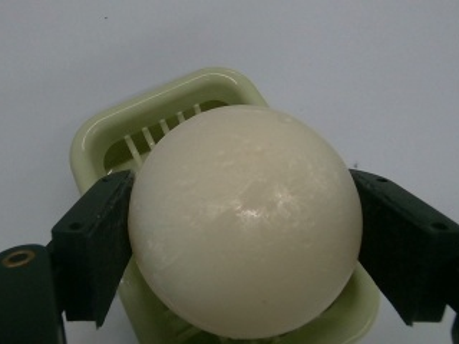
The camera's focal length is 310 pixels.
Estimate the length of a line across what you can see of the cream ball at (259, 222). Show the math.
True size ≈ 6.1 cm
Edges: (129, 222), (360, 222)
Size in pixels = 360 − 129 = 231 px
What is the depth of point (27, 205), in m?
0.15
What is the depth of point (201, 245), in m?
0.07
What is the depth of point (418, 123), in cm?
16.4
